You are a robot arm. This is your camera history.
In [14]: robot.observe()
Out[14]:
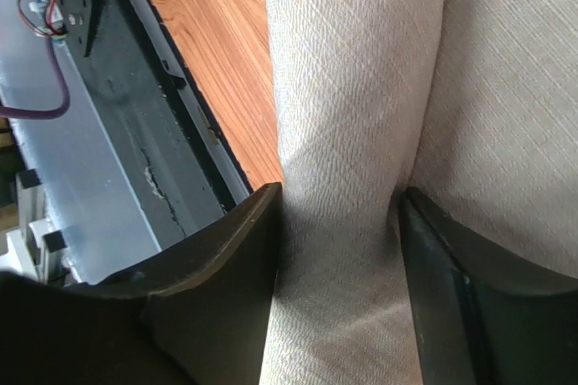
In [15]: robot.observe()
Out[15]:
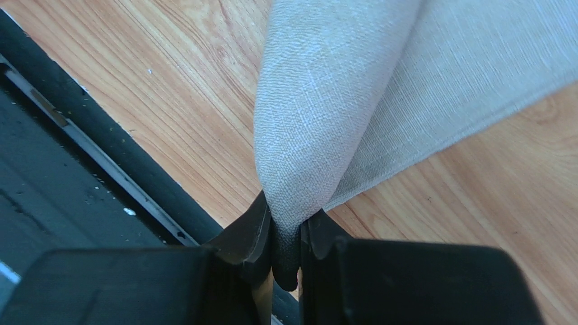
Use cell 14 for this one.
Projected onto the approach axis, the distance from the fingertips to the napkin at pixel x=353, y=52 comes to 0.4 inches.
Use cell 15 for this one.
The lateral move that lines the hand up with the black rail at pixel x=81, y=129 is 5.2 inches left.
